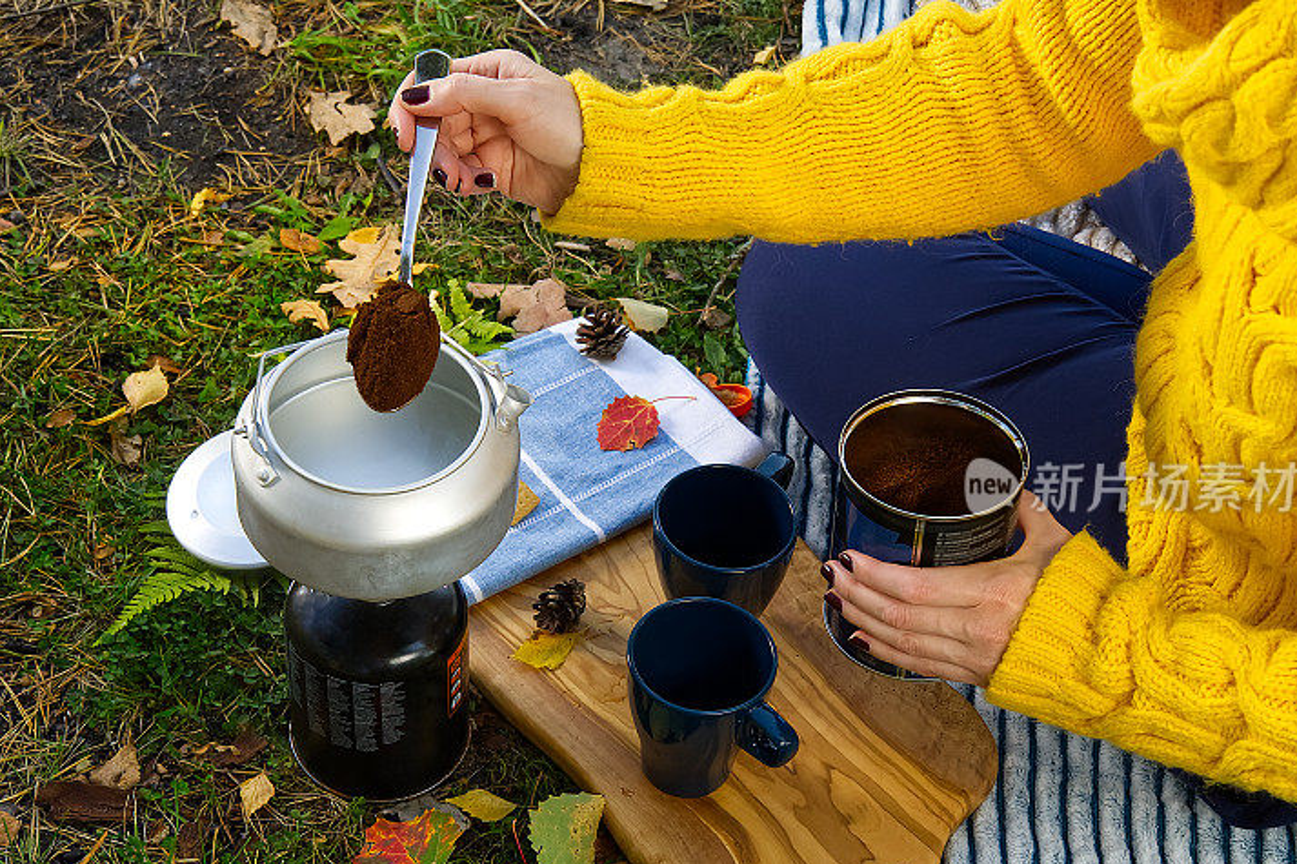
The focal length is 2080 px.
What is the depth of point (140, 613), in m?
1.320
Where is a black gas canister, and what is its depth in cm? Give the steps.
Location: (377, 690)
Endpoints: (366, 601), (390, 799)
Span in pixels = √((390 - 366)² + (799 - 601)²) = 199 px
True span ≈ 11.2 cm
Depth = focal length × true span / span in pixels = 2080 × 11.2 / 199 = 117.1 cm
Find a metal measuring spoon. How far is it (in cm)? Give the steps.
Location: (419, 160)
Endpoints: (404, 282), (433, 51)
Span in pixels = √((433 - 404)² + (282 - 51)²) = 233 px
True span ≈ 12.8 cm
Depth = focal length × true span / span in pixels = 2080 × 12.8 / 233 = 114.3 cm
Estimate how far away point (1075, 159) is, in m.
1.196
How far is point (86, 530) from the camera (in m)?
1.384
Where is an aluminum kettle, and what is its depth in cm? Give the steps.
Location: (377, 472)
Endpoints: (235, 472), (515, 472)
Span in pixels = 515 - 235 = 280 px
True span ≈ 14.1 cm
Depth = focal length × true span / span in pixels = 2080 × 14.1 / 280 = 104.7 cm
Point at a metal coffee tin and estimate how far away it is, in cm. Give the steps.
Location: (921, 528)
Endpoints: (834, 641), (994, 408)
Span in pixels = √((994 - 834)² + (641 - 408)²) = 283 px
True span ≈ 15.1 cm
Depth = focal length × true span / span in pixels = 2080 × 15.1 / 283 = 111.0 cm
